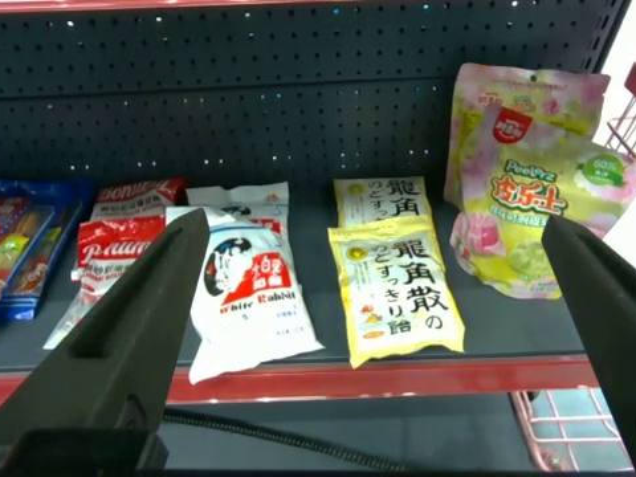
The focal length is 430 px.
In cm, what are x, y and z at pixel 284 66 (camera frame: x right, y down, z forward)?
(-3.4, -17.3, 44.7)

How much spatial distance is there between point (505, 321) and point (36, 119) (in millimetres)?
541

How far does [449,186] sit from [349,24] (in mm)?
213

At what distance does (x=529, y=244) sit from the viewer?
39.9 cm

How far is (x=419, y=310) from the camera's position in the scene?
41.0cm

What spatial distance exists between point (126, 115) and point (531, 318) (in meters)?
0.48

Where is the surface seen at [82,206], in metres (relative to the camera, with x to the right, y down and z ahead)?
(-0.280, -0.039, 0.540)

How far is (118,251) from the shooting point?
1.525ft

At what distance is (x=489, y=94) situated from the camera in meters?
0.42

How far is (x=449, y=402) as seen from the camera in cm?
66.6

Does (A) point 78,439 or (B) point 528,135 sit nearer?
(A) point 78,439

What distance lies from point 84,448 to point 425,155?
506 mm

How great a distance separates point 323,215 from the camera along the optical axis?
0.53 meters

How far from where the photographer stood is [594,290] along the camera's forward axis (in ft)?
0.33

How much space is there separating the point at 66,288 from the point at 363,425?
1.443 feet

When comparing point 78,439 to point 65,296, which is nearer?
point 78,439

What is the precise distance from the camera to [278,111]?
0.48m

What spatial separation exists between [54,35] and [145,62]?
0.265ft

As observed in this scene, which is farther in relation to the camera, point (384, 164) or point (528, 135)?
point (384, 164)

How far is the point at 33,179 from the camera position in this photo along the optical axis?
555 mm

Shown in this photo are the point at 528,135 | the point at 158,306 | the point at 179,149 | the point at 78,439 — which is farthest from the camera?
the point at 179,149

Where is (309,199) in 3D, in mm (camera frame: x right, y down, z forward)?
(-10, -48, 544)

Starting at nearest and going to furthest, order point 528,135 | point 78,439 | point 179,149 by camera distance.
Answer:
point 78,439
point 528,135
point 179,149
